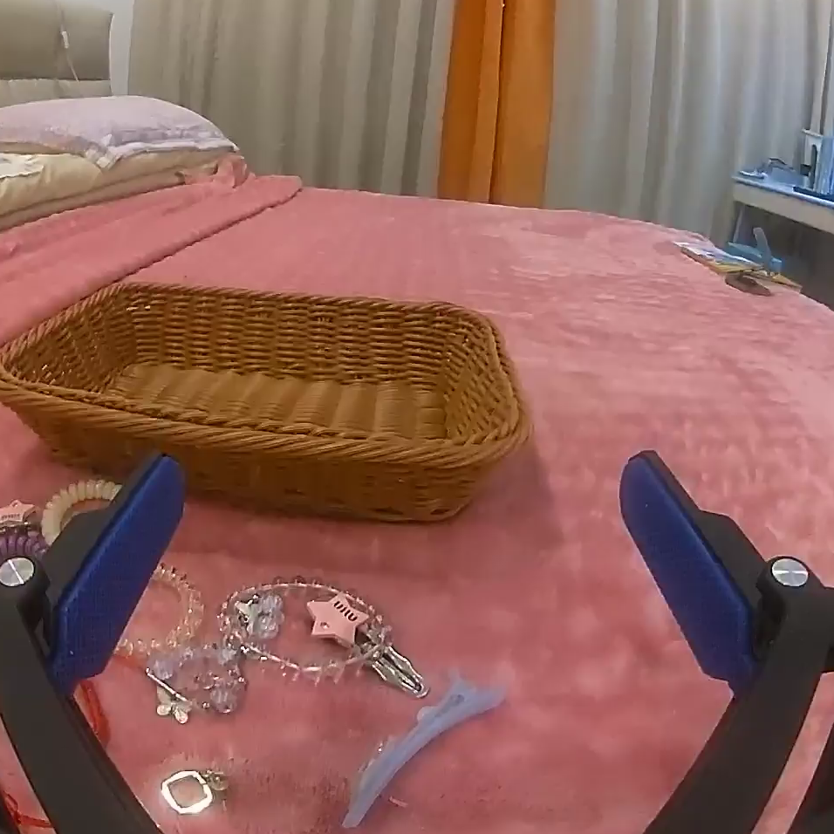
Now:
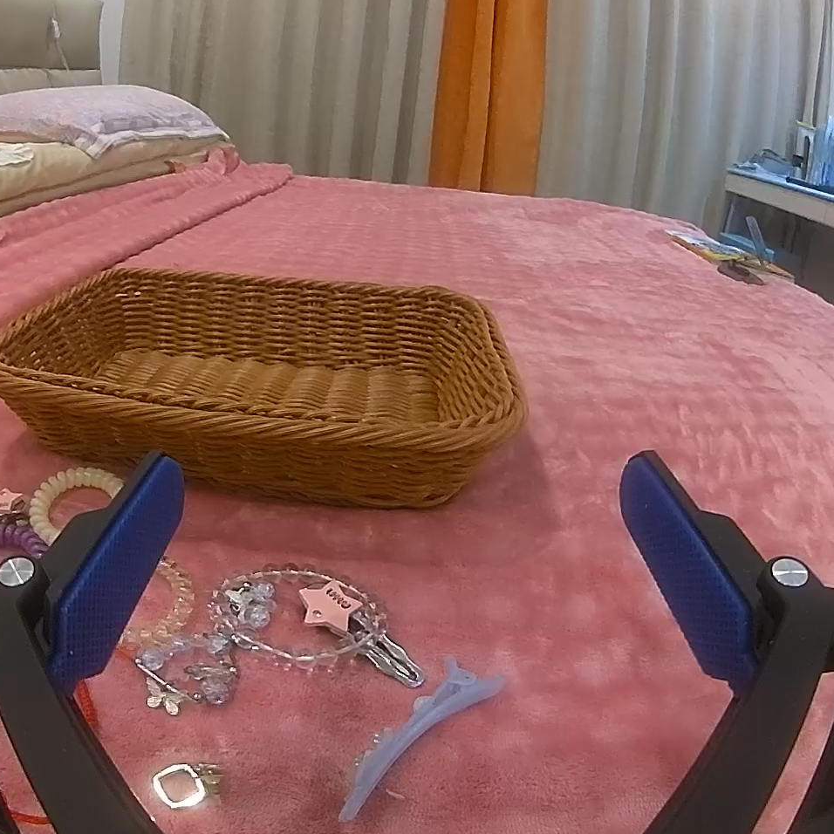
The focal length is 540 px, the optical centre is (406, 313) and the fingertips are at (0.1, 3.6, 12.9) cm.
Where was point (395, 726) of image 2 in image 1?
[399, 735]
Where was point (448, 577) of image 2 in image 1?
[453, 590]
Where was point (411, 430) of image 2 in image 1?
[418, 446]
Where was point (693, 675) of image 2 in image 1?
[692, 685]
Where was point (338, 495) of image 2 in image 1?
[346, 509]
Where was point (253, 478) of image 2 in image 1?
[261, 492]
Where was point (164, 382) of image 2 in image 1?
[175, 396]
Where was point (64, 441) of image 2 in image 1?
[76, 454]
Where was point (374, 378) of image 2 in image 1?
[383, 393]
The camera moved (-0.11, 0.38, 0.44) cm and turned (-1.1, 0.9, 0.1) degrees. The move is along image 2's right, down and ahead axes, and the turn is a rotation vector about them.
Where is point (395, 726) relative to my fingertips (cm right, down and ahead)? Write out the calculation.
Same point in image 1: (399, 735)
Lens distortion: too large to triangulate
Depth by eye ≈ 13.8 cm
Right of the camera ≈ -0.4 cm
Down from the camera ≈ 13.4 cm
Offset = (right, down, depth) - fingertips = (-0.4, 13.4, 13.8) - (0.1, 3.6, 12.9) = (-0.5, 9.8, 0.9) cm
Would closing now pinch that exact spot? no
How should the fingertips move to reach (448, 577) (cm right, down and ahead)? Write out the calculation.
Same point in image 1: (453, 590)
Lens distortion: too large to triangulate
Depth by eye ≈ 20.6 cm
Right of the camera ≈ 1.8 cm
Down from the camera ≈ 11.0 cm
Offset = (right, down, depth) - fingertips = (1.8, 11.0, 20.6) - (0.1, 3.6, 12.9) = (1.7, 7.4, 7.7) cm
Would closing now pinch that exact spot? no
